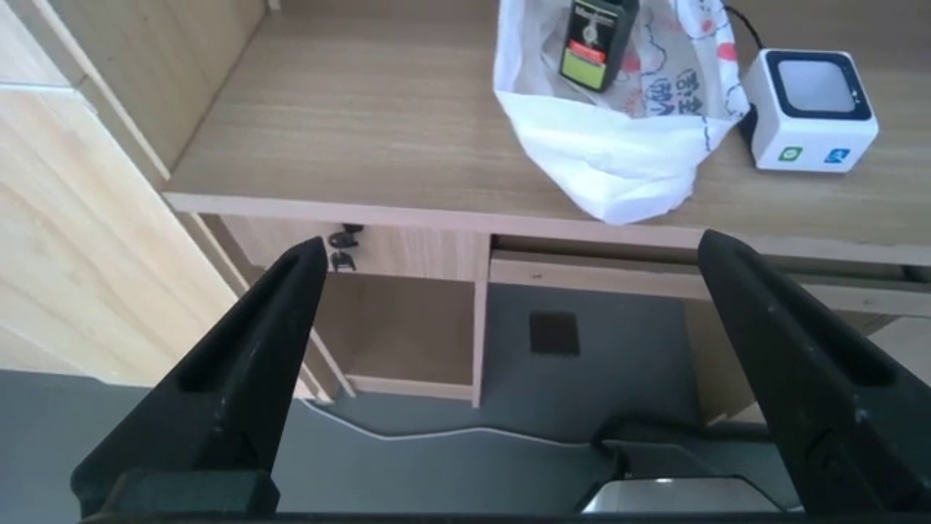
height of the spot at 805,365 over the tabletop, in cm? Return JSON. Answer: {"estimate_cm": 26.8}
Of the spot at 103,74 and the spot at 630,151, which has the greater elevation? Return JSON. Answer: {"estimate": "spot at 103,74"}
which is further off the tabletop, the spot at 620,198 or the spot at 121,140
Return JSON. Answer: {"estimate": "spot at 121,140"}
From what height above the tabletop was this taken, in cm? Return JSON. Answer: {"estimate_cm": 34.8}
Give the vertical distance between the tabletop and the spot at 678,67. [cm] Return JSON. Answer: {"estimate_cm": 2.7}
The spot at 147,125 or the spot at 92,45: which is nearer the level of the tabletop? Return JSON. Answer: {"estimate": "spot at 147,125"}
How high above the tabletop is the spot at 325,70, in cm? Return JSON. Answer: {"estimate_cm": 0.0}
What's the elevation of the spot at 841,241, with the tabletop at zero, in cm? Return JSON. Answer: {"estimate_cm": 0.0}
